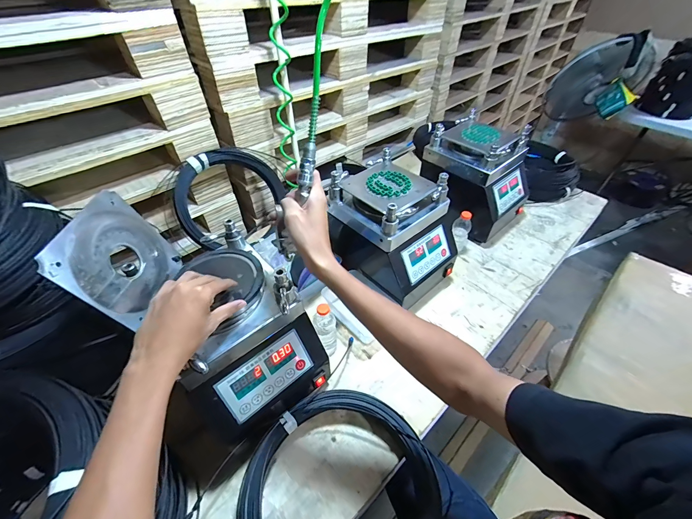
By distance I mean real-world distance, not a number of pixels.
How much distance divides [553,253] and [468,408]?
2.378 ft

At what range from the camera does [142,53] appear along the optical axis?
0.666 m

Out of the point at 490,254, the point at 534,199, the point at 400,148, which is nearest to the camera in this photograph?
the point at 490,254

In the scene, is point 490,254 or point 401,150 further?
point 401,150

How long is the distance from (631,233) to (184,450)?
2.670m

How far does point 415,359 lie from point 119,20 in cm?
87.1

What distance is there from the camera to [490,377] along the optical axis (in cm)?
35.2

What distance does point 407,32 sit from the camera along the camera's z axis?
1.127 m

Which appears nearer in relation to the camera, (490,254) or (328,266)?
(328,266)

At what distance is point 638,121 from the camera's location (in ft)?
5.653

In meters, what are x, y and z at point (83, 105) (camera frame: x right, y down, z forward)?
(-0.556, -0.327, 0.633)

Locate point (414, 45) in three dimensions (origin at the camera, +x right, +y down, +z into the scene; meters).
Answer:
(0.276, -0.863, 1.206)

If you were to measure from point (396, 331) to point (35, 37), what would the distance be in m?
0.843

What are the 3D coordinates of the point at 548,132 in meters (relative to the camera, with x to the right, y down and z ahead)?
(1.218, -0.763, 1.794)

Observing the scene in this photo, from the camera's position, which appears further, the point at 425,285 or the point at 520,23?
the point at 520,23

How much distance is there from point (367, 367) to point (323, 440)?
16.8cm

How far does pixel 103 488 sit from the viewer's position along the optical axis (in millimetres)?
242

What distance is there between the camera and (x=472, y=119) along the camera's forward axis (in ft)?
3.019

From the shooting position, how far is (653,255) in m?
2.046

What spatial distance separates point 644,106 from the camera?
167.3 centimetres

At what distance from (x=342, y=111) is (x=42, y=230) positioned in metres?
0.924

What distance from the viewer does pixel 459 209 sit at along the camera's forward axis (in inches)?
39.52

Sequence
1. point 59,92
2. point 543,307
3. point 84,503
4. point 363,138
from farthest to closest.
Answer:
point 543,307
point 363,138
point 59,92
point 84,503
